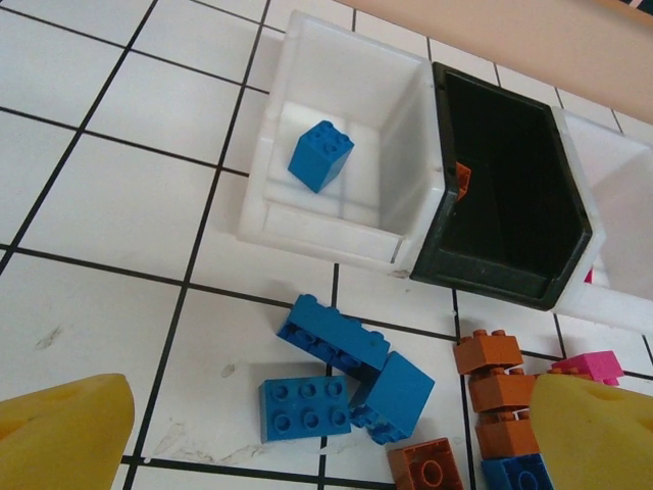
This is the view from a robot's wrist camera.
Query: If I drag the blue lego at x=322, y=148 straight toward the orange-brown lego at x=480, y=352, which way does it move in the image, right or left?
[A] right [B] left
Result: [A] right
Query: If someone pokes the right side of the orange-brown lego at x=480, y=352 from the camera's perspective, does it slide closer or farther with respect to the blue brick at x=300, y=407?
[A] closer [B] farther
Result: [A] closer
